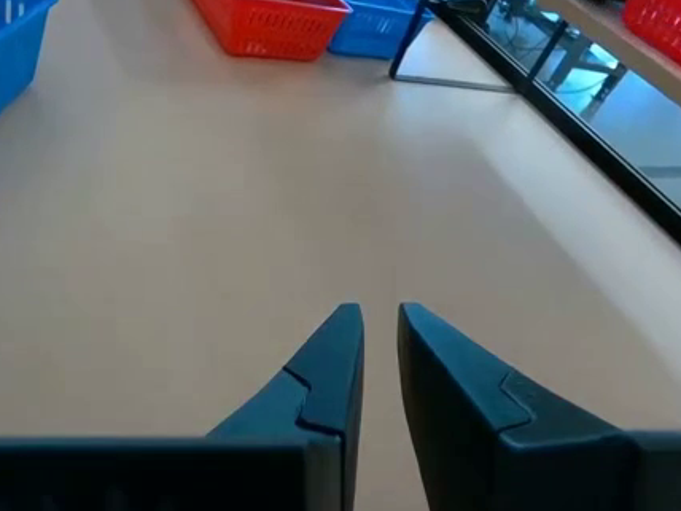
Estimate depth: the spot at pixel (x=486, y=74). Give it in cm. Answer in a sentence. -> The range from the camera to the spot at pixel (x=486, y=74) is 61 cm.
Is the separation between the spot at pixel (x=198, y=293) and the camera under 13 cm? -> No.
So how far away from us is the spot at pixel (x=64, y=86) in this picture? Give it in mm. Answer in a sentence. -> The range from the camera to the spot at pixel (x=64, y=86) is 333 mm.
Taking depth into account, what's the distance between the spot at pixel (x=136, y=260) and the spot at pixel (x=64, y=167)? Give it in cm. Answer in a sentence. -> Going straight from the spot at pixel (x=136, y=260) to the spot at pixel (x=64, y=167) covers 8 cm.
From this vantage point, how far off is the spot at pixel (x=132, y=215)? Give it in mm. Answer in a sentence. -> The spot at pixel (x=132, y=215) sits 277 mm from the camera.
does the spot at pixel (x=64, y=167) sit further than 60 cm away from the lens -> No.
